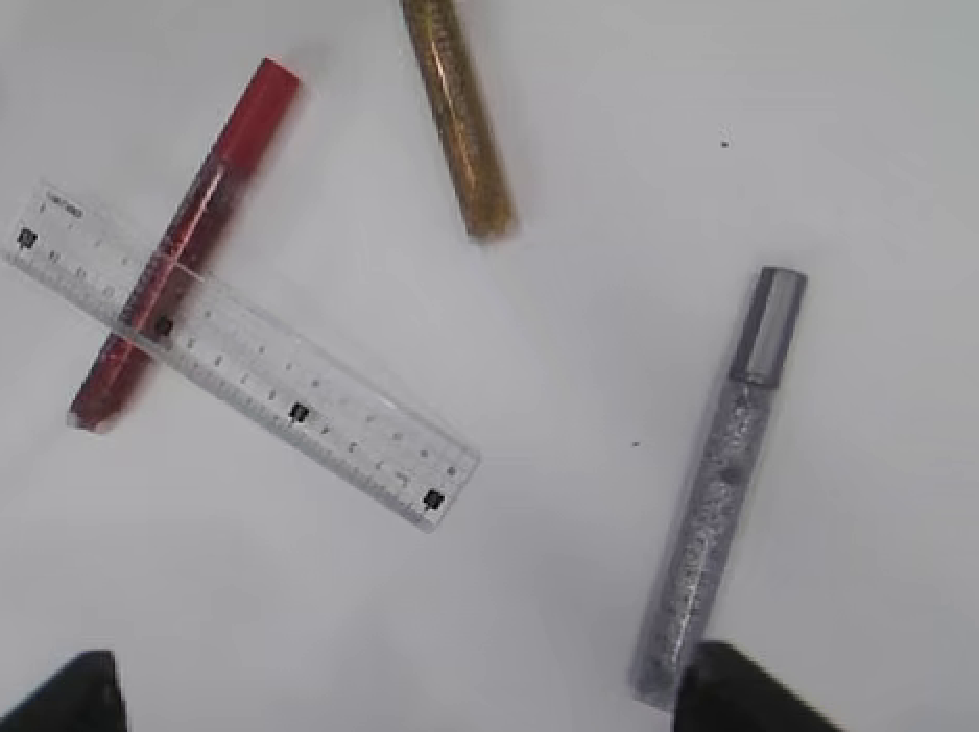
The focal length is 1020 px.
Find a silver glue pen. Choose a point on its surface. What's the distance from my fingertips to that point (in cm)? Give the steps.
Where the fingertips would meet: pixel (393, 675), depth ≈ 12.1 cm
Silver glue pen: pixel (687, 584), depth ≈ 29.1 cm
Ahead = object depth - fingertip depth = 29.1 - 12.1 = 17.0 cm
Right of the fingertips ≈ 8.2 cm
Down from the fingertips ≈ 1.0 cm
Total distance = √(ahead² + right² + down²) = √(17.0² + 8.2² + 1.0²) = 18.9 cm
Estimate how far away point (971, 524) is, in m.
0.29
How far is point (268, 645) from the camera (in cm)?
33.3
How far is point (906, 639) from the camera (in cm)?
29.1
